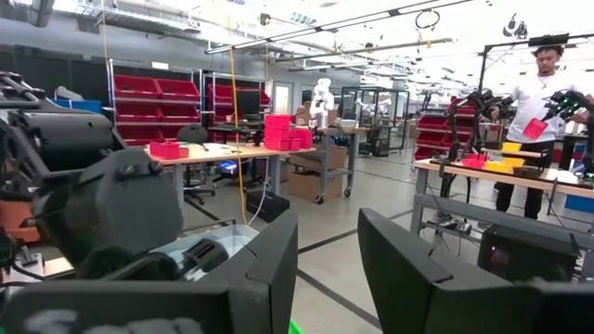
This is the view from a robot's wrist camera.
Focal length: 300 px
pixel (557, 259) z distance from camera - 66.5 inches
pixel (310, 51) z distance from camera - 210.7 inches
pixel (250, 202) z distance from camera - 131.7 inches
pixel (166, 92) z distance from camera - 155.5 inches
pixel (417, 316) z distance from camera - 2.5 inches
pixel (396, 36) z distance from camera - 198.1 inches
